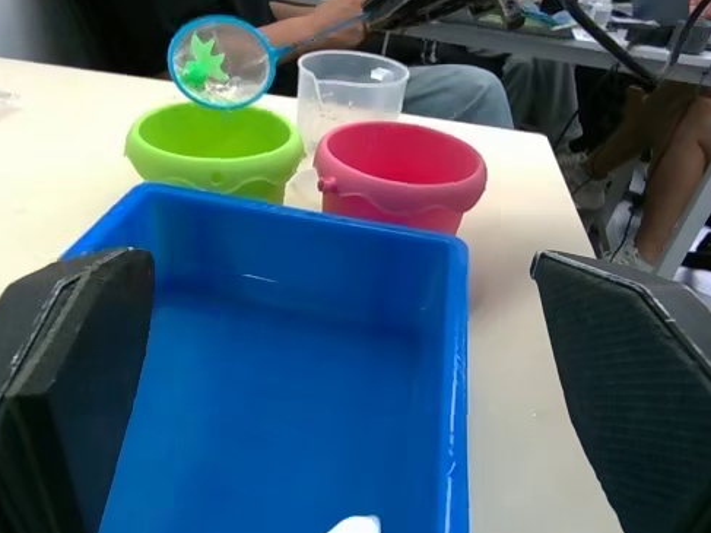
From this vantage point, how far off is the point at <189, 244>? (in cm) roughly 33.9 cm
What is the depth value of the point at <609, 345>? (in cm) roughly 7.9 cm
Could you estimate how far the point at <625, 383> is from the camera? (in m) roughly 0.075 m
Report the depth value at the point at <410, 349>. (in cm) roughly 33.5 cm
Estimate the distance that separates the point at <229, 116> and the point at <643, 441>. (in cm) roughly 38.5 cm
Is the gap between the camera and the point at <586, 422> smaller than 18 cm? yes
